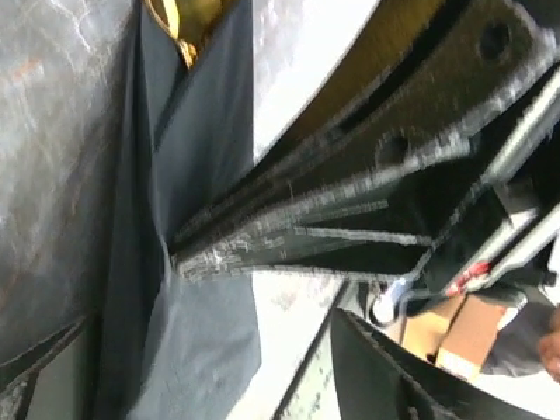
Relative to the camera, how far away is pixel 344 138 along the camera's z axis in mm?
151

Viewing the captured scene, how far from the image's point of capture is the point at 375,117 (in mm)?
144

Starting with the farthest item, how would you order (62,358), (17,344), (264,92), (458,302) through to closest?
(458,302)
(264,92)
(17,344)
(62,358)

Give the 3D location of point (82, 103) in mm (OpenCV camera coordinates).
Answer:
(-47, -25, 128)

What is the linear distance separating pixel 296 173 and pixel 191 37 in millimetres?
48

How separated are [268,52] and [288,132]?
6.4cm

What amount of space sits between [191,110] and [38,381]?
9.5 centimetres

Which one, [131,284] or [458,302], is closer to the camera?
[131,284]

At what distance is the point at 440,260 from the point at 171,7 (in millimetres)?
110

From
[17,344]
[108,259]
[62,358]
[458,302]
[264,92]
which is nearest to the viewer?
[62,358]

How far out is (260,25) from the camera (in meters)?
0.20

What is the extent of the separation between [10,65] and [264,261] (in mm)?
100

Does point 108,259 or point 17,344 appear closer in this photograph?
point 17,344

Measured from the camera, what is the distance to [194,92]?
0.16m

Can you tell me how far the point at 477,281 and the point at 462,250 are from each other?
1.9 cm

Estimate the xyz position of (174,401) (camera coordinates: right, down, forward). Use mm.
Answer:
(-38, 68, 189)

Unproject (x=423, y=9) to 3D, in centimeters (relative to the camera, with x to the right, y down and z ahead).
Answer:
(3.3, -4.6, 13.5)

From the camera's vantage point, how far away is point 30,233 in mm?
122

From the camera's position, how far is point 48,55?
116 mm

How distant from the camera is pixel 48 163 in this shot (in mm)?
123

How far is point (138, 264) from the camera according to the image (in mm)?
154

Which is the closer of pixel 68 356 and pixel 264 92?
pixel 68 356

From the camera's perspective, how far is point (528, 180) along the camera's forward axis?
0.508 feet
